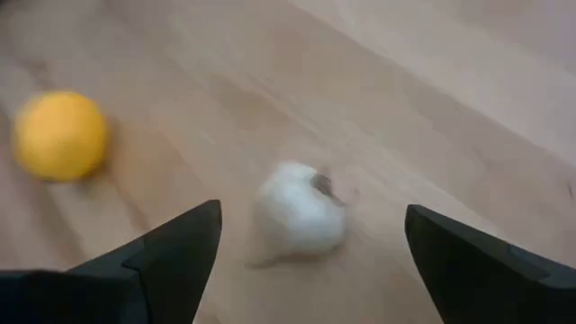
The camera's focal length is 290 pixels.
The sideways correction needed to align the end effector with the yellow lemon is 161 millimetres left.
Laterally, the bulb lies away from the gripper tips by 7 millimetres left.
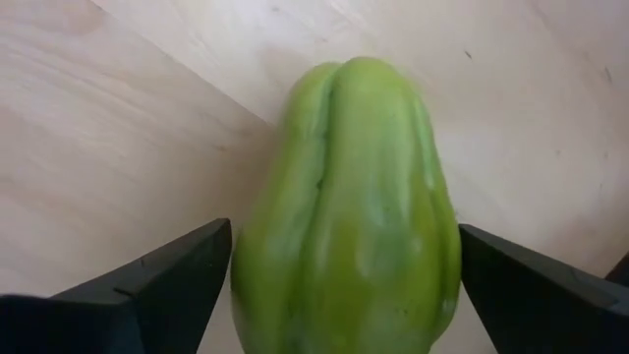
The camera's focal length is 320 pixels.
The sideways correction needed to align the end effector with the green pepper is 3 millimetres left.
